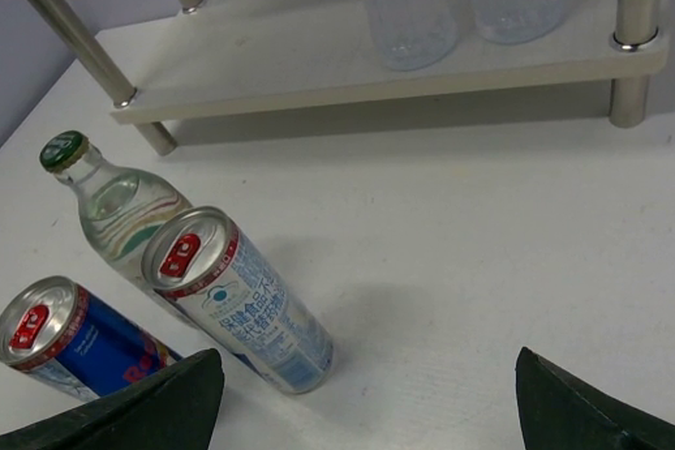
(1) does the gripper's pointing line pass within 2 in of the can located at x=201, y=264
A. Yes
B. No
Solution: B.
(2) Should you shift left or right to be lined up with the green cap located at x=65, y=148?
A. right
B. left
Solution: B.
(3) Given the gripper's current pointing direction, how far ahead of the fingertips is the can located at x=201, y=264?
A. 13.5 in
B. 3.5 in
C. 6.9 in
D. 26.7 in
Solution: B.
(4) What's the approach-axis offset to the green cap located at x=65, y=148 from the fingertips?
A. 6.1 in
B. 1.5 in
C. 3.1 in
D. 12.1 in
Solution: A.
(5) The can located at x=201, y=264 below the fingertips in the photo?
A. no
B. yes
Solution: A.
